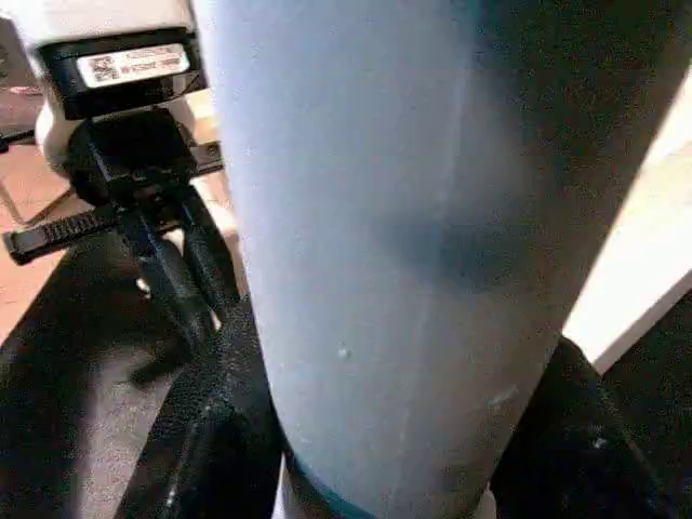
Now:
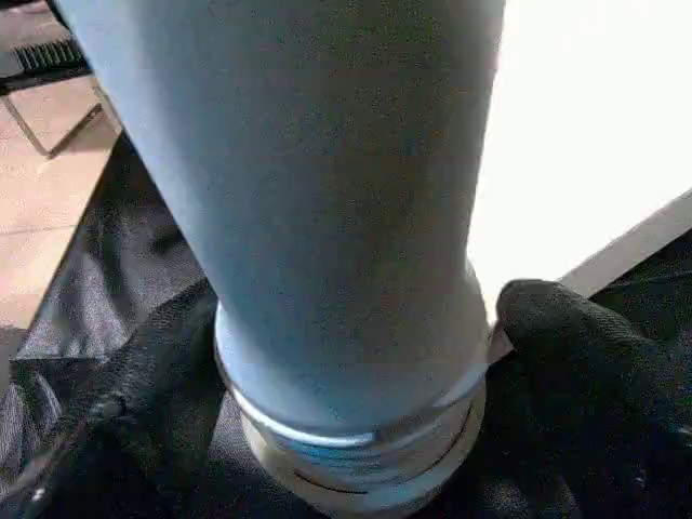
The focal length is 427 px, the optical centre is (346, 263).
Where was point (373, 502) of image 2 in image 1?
out of view
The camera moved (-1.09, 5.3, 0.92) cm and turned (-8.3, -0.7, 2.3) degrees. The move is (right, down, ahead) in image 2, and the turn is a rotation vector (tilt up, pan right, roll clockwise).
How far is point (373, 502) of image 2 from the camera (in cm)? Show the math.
In image 1: out of view, so can't triangulate
Depth ≈ 8.3 cm
